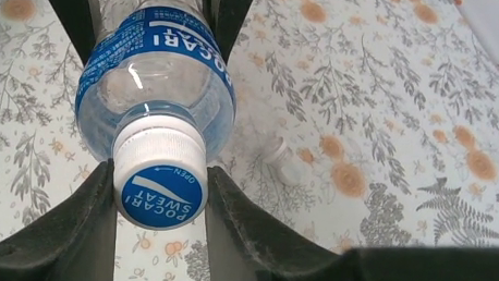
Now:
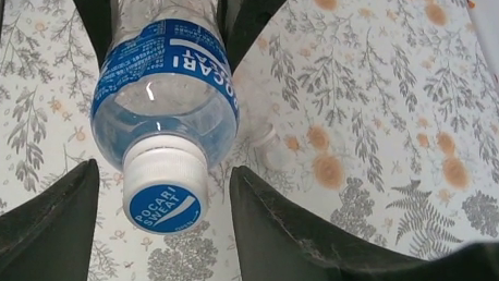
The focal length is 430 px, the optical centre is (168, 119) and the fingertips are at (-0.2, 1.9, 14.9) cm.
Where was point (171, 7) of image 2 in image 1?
out of view
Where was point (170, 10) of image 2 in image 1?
[150, 1]
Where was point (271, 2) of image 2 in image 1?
out of view
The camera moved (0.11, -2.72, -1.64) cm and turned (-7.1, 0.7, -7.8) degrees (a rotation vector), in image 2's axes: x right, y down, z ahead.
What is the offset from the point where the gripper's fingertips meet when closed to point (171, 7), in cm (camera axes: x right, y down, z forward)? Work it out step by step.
Same point in image 1: out of view, so can't triangulate
Depth by eye ≈ 20.4 cm
Right of the camera = (x - centre x) · depth / focal length = (171 - 168) · 20.4 / 430 = 0.1 cm
Down from the camera = (y - centre y) · depth / focal length = (7 - 119) · 20.4 / 430 = -5.3 cm
From the fingertips = (right, down, depth) - fingertips = (0.1, -5.3, 20.4) - (-0.2, 1.9, 14.9) = (0.3, -7.2, 5.5) cm
Between the fingers? no
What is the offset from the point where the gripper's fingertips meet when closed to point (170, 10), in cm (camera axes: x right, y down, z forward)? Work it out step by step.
Same point in image 1: (150, 1)
Lens distortion: small
Corrected for the turn = (150, 1) rotated by (7.1, -0.7, 7.8) degrees = (164, -60)
Disparity in y = -60 - 10 = -70 px
Pixels from centre = -60 - 119 = -179 px
Depth = (focal length · move down - pixels from centre · move ahead) / disparity = (430 · (-2.72) - (-179) · (-1.64)) / (-70) = (-1169.6 - 293.56) / (-70) = -1463.16 / (-70) = 20.9 cm
Right of the camera = (x - centre x) · depth / focal length = (170 - 168) · 20.9 / 430 = 0.1 cm
Down from the camera = (y - centre y) · depth / focal length = (10 - 119) · 20.9 / 430 = -5.3 cm
From the fingertips = (right, down, depth) - fingertips = (0.1, -5.3, 20.9) - (-0.2, 1.9, 14.9) = (0.3, -7.2, 6.0) cm
Between the fingers? no
